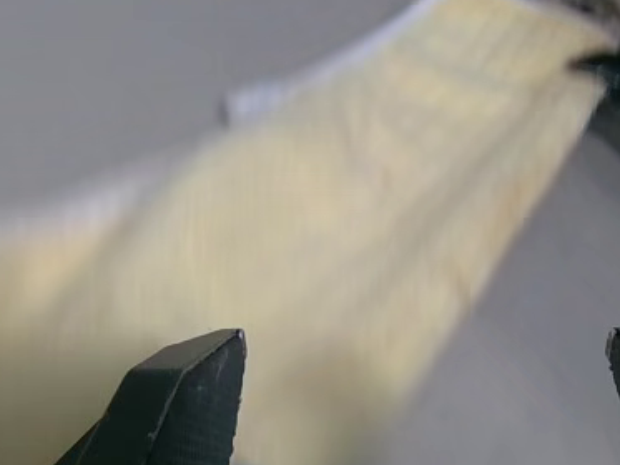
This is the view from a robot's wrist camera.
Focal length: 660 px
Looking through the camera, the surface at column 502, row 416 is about 7.8 inches away.
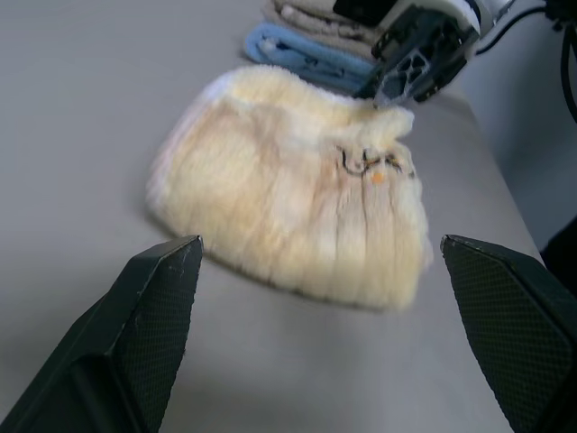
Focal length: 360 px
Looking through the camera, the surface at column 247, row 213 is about 5.8 inches away.
